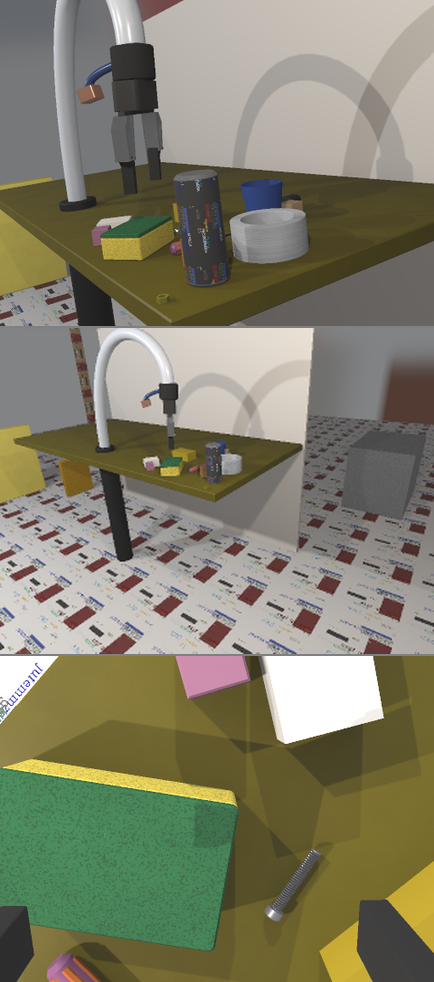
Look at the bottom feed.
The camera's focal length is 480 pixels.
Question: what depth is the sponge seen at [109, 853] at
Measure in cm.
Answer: Around 20.7cm.

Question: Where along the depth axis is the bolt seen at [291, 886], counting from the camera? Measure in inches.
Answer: That's 9.7in.

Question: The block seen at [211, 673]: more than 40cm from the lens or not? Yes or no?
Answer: no

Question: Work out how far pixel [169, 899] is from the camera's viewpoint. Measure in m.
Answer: Looks like 0.213m.

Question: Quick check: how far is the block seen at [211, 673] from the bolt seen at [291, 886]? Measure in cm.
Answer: I'd say 11.3cm.

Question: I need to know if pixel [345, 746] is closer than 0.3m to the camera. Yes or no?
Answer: yes

